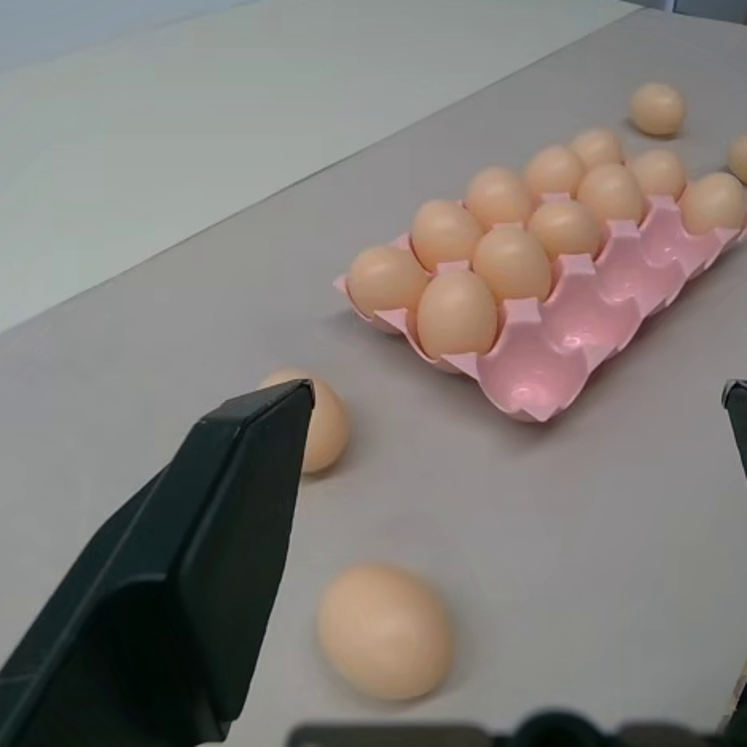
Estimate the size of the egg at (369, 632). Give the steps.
Physical size ≈ 4.2 cm
Opposite edges: (317, 632), (453, 632)
Size in pixels = 453 - 317 = 136 px
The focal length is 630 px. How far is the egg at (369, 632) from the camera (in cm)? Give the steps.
Distance = focal length · physical size / size in pixels = 630 · 4.2 / 136 = 19.5 cm
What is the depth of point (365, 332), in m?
0.33
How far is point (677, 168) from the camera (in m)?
0.38
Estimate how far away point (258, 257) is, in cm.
36.9
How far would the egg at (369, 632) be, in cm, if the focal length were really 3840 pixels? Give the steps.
Distance = focal length · physical size / size in pixels = 3840 · 4.2 / 136 = 118.6 cm
